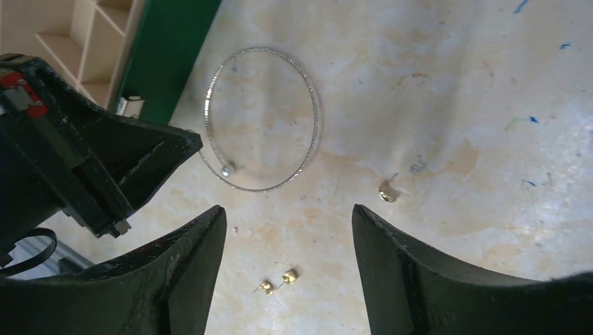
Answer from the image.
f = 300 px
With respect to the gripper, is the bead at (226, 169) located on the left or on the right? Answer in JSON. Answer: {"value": "left"}
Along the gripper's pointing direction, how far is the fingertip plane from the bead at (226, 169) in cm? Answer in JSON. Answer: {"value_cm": 9.2}
